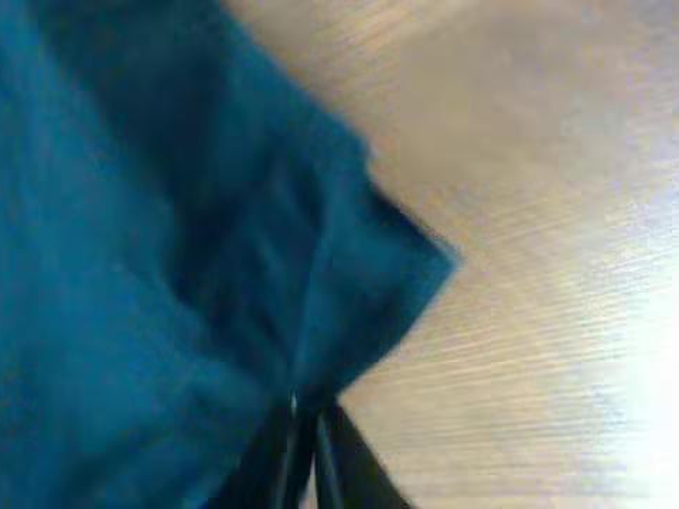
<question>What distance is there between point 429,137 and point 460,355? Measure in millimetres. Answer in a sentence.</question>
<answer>Point 429,137 and point 460,355 sit about 76 millimetres from each other.</answer>
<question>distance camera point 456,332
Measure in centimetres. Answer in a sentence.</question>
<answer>Relative to the camera, point 456,332 sits at a depth of 16.4 centimetres.</answer>
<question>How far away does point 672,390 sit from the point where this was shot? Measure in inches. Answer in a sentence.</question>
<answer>The camera is separated from point 672,390 by 5.7 inches.</answer>
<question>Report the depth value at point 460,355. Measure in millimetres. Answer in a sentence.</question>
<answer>The estimated depth of point 460,355 from the camera is 165 millimetres.</answer>
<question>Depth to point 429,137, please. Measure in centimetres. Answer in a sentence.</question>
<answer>The distance between the lens and point 429,137 is 15.6 centimetres.</answer>
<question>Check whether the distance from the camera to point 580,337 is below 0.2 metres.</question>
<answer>yes</answer>
